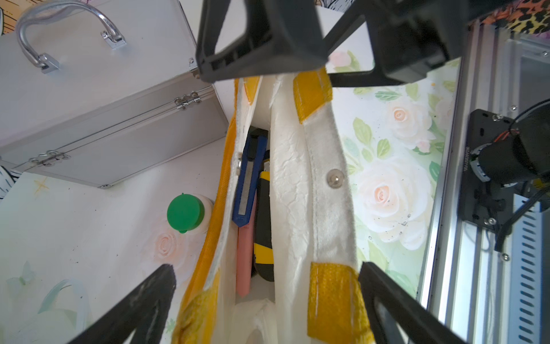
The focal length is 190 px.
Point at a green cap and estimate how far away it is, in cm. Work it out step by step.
Position in the image: (186, 213)
Opposite edges: (169, 204), (201, 222)
Apparent span = sqrt((201 - 169)^2 + (222 - 204)^2) = 37 px
Real span ≈ 4.2 cm
Depth = focal length * real span / apparent span = 190 * 4.2 / 37 = 21.6 cm
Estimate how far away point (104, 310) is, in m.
0.294
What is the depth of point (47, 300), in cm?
30.1
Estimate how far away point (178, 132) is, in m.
0.300
